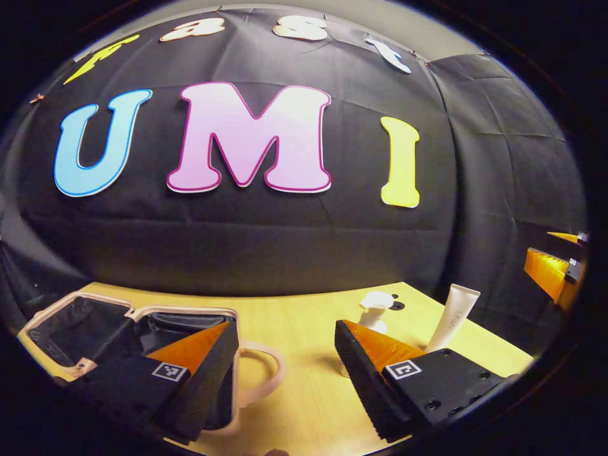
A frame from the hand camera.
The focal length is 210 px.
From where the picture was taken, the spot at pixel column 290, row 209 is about 450 mm away.
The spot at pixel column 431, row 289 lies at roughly 681 mm from the camera.
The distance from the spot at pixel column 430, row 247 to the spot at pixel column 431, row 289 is 224 mm.
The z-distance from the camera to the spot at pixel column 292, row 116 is 396 mm.
